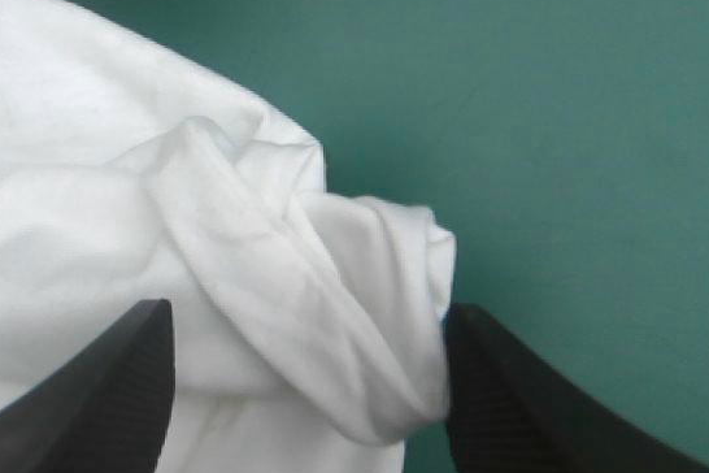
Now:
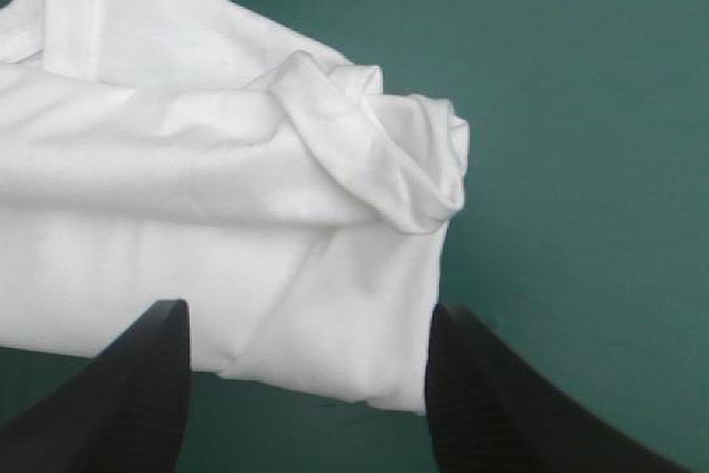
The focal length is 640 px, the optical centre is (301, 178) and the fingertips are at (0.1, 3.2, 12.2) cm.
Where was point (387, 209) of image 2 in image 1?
[327, 402]
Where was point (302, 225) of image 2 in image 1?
[197, 392]
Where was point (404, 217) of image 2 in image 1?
[353, 417]
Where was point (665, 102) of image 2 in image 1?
out of view
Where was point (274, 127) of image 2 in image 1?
[149, 250]
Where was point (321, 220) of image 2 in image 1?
[225, 388]
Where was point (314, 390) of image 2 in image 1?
out of view
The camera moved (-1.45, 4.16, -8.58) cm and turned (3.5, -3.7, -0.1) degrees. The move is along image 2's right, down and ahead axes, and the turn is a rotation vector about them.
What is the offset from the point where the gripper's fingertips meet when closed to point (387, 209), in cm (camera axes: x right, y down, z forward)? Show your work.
Same point in image 1: (327, 402)
Lens distortion: small
Corrected for the turn = (327, 402) rotated by (-3.5, 3.7, 0.1) degrees = (369, 448)
Shift in y = 448 - 209 = 239 px
Pixels from centre = 448 - 178 = 270 px
Depth = (focal length * move down - pixels from centre * move ahead) / shift = (640 * 4.16 - 270 * (-8.58)) / 239 = (2662.4 - (-2316.6)) / 239 = 4979 / 239 = 20.8 cm
Right of the camera = (x - centre x) * depth / focal length = (387 - 301) * 20.8 / 640 = 2.8 cm
Down from the camera = (y - centre y) * depth / focal length = (209 - 178) * 20.8 / 640 = 1.0 cm
From the fingertips = (right, down, depth) - fingertips = (2.8, 1.0, 20.8) - (0.1, 3.2, 12.2) = (2.7, -2.2, 8.6) cm
Between the fingers? no
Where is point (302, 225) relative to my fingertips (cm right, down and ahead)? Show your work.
Same point in image 1: (197, 392)
Lens distortion: small
Corrected for the turn = (197, 392) rotated by (-3.5, 3.7, 0.1) degrees = (237, 434)
Shift in y = 434 - 225 = 209 px
Pixels from centre = 434 - 178 = 256 px
Depth = (focal length * move down - pixels from centre * move ahead) / shift = (640 * 4.16 - 256 * (-8.58)) / 209 = (2662.4 - (-2196.48)) / 209 = 4858.88 / 209 = 23.2 cm
Right of the camera = (x - centre x) * depth / focal length = (302 - 301) * 23.2 / 640 = 0.0 cm
Down from the camera = (y - centre y) * depth / focal length = (225 - 178) * 23.2 / 640 = 1.7 cm
From the fingertips = (right, down, depth) - fingertips = (0.0, 1.7, 23.2) - (0.1, 3.2, 12.2) = (-0.1, -1.5, 11.0) cm
Between the fingers? no
